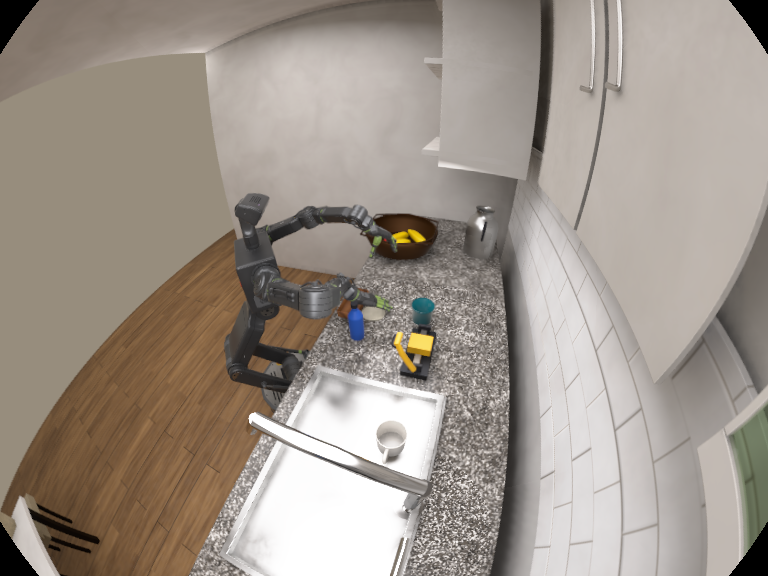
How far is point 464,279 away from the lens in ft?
4.574

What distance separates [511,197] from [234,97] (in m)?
2.800

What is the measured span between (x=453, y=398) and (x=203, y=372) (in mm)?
2092

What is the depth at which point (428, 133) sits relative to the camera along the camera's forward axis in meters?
1.843

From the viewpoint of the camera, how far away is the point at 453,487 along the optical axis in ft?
2.000

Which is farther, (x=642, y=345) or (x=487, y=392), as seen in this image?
(x=487, y=392)

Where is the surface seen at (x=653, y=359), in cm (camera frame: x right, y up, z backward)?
(35.0, -9.3, -21.8)

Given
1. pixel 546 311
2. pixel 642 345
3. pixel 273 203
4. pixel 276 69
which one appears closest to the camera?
pixel 642 345

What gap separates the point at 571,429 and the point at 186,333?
119.26 inches

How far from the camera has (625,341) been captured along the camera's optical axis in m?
0.402

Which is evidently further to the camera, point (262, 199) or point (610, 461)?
point (262, 199)

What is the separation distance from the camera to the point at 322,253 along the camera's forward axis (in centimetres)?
285.8

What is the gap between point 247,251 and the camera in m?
1.020

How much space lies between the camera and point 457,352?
1.014 metres

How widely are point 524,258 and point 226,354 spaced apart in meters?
1.701

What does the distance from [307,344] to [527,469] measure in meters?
1.874

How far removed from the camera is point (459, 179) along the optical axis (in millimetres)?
2001

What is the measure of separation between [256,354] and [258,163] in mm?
1966

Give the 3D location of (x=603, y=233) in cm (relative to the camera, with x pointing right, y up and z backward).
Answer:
(42.6, 10.6, -39.8)

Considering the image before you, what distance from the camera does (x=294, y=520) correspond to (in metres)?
0.523

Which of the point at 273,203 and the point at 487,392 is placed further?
the point at 273,203

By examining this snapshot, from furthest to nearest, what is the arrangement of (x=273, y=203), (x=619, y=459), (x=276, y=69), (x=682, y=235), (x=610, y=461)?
(x=273, y=203), (x=276, y=69), (x=610, y=461), (x=619, y=459), (x=682, y=235)

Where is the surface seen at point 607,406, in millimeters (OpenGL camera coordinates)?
(484, -256, -405)
